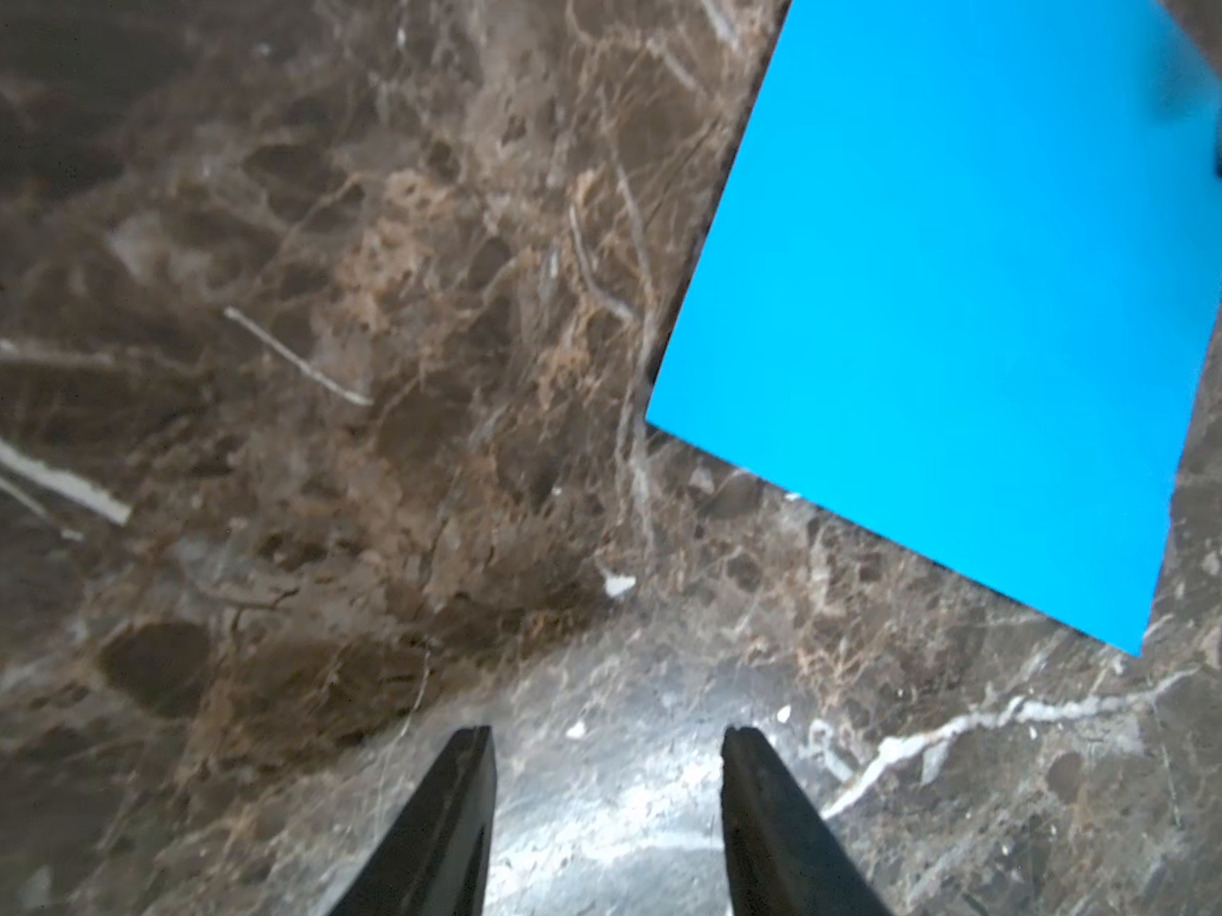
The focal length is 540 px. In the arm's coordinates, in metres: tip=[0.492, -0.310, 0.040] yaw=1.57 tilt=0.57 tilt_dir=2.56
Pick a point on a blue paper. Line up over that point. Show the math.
Blue paper: pixel (938, 348)
Where the gripper would land: (570, 695)
Offset right in the picture ~ 0.107 m
Offset up in the picture ~ 0.076 m
Picture right, in the arm's axes = (cos(yaw), sin(yaw)) = (cos(1.57), sin(1.57)) = (0.001, 1.000)
Picture up, in the arm's axes = (-sin(yaw), cos(yaw)) = (-1.000, 0.001)
Move = offset right * picture right + offset up * picture up = 0.107 * (0.001, 1.000) + 0.076 * (-1.000, 0.001) = (-0.076, 0.107) m
Target = tip + move = (0.492, -0.310) + (-0.076, 0.107) = (0.416, -0.203) m
Distance to move = sqrt((-0.076)**2 + 0.107**2) = 0.131 m
Lined up to begin with (within 0.02 m)? 0.131 >= 0.02, so no
